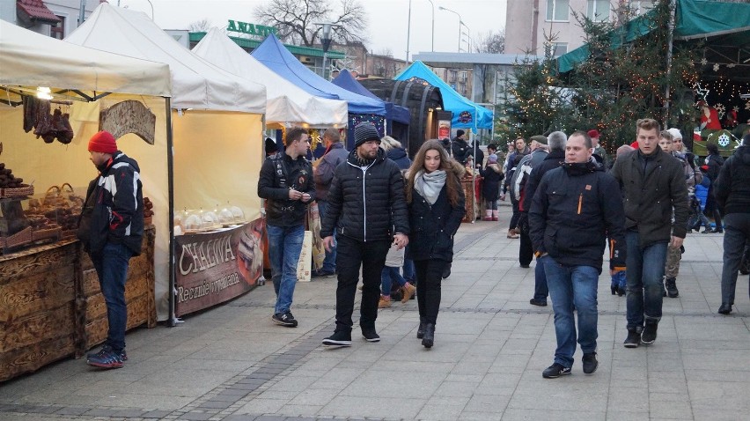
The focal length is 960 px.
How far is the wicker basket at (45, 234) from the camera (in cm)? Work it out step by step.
Endpoints: (32, 236), (61, 233)
Physical span ~ 23.2 cm
Span in the image = sqrt((61 - 32)**2 + (236 - 233)**2) = 29 px
Depth = focal length * physical span / span in the image = 960 * 23.2 / 29 = 768.0 cm
